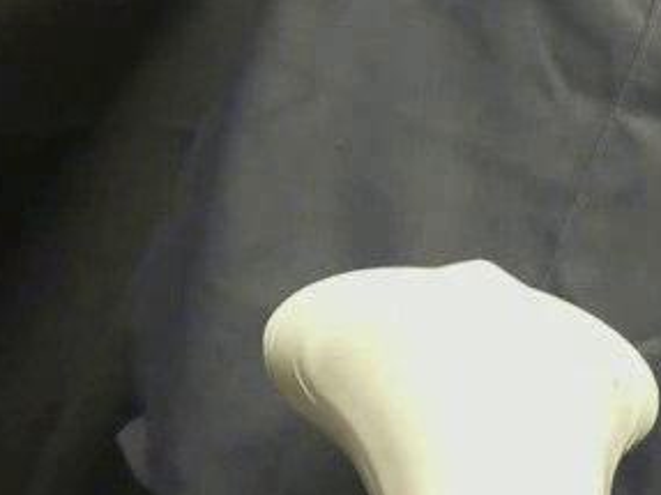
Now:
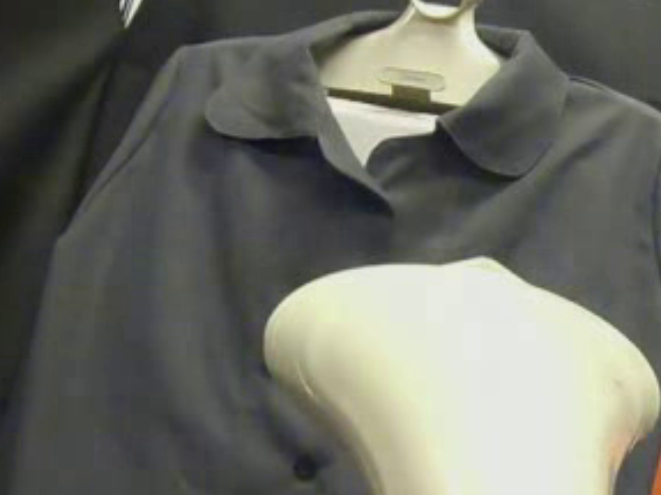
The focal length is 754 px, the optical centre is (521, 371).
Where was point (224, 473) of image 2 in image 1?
[639, 85]
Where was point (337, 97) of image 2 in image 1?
out of view
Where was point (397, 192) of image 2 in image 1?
out of view
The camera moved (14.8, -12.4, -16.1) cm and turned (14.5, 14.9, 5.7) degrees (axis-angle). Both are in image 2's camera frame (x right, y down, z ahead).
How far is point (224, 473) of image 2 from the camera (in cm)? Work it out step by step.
Match in image 1: (639, 85)
Lens distortion: too large to triangulate
Depth by eye ≈ 44.0 cm
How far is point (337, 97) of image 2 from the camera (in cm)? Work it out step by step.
Match in image 1: out of view, so can't triangulate
Depth by eye ≈ 53.2 cm
